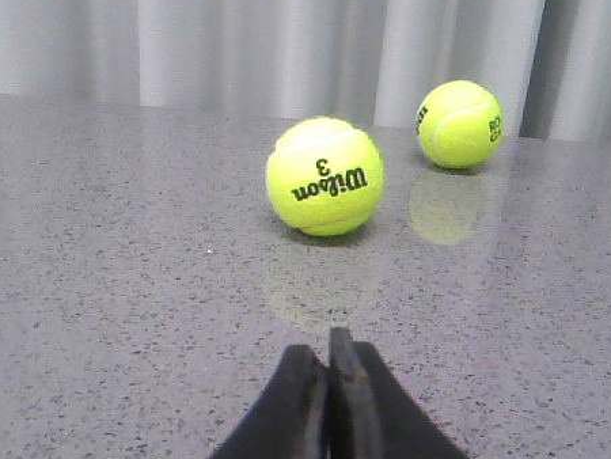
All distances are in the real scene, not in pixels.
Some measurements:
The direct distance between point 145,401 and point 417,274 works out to 0.162 m.
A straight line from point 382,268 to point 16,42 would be 0.448 m long.
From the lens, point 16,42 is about 0.624 m away.
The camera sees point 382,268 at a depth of 0.353 m.
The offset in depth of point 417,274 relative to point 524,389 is 0.088 m.
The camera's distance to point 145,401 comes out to 0.241 m.
